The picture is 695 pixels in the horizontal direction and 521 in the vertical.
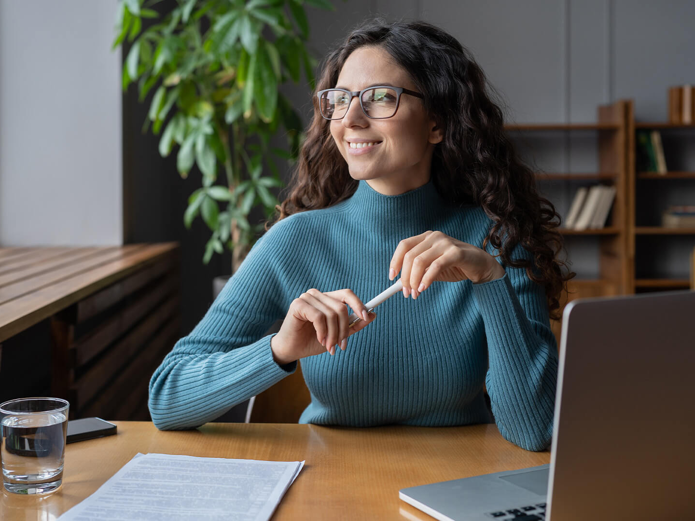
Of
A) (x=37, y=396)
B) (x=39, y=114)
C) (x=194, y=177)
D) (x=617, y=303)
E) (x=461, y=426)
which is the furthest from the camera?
(x=194, y=177)

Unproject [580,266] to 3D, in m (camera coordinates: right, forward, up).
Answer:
(1.53, 4.86, -0.04)

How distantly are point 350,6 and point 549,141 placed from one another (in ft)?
5.08

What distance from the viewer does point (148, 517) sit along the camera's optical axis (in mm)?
764

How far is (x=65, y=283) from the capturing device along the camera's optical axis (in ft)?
6.14

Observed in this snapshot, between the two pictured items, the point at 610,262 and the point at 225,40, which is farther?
the point at 610,262

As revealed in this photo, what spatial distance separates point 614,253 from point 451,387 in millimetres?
3655

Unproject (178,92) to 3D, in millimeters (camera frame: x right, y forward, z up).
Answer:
(-699, 2967, 693)

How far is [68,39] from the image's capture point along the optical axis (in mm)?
2947

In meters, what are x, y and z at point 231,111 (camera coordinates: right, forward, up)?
(-0.46, 2.86, 0.59)

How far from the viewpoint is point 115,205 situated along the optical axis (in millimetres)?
2998

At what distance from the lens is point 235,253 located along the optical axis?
3226 mm

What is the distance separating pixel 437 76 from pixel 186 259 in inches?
128

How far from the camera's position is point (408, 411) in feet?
4.04

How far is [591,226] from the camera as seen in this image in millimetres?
4530

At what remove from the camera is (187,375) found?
3.83 ft

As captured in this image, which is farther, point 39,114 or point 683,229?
point 683,229

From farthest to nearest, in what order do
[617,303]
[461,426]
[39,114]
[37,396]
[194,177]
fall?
1. [194,177]
2. [39,114]
3. [37,396]
4. [461,426]
5. [617,303]

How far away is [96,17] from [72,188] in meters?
0.71

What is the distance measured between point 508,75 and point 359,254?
375 centimetres

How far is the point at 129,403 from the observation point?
8.44 feet

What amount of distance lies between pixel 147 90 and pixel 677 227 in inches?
131

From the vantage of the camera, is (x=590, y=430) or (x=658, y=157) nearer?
(x=590, y=430)
